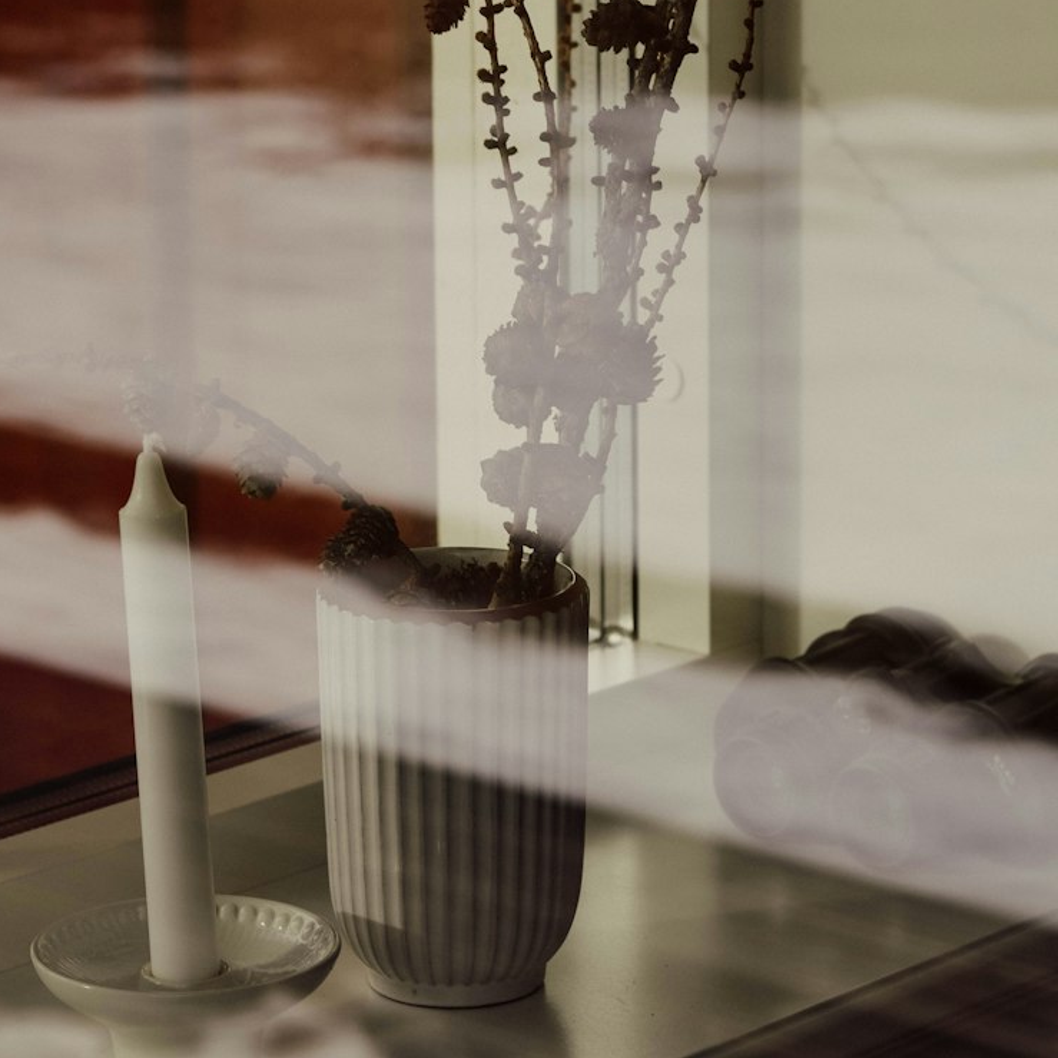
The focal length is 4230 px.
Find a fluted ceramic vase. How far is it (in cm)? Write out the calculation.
Location: (455, 789)
Endpoints: (451, 1004), (460, 549)
Size in the image = √((460 - 451)² + (1004 - 549)²) = 455 px
True size ≈ 14.6 cm
Distance = focal length × true size / size in the image = 4230 × 14.6 / 455 = 135.7 cm
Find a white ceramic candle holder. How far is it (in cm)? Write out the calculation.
Location: (188, 1012)
Endpoints: (46, 985), (327, 974)
Size in the image = √((327 - 46)² + (985 - 974)²) = 281 px
True size ≈ 8.7 cm
Distance = focal length × true size / size in the image = 4230 × 8.7 / 281 = 131.0 cm
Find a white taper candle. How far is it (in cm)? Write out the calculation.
Location: (166, 728)
Endpoints: (149, 435), (183, 985)
Size in the image = √((183 - 149)² + (985 - 435)²) = 551 px
True size ≈ 16.9 cm
Distance = focal length × true size / size in the image = 4230 × 16.9 / 551 = 129.7 cm
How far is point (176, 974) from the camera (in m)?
1.303
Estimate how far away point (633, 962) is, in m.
1.396
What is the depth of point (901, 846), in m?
1.453
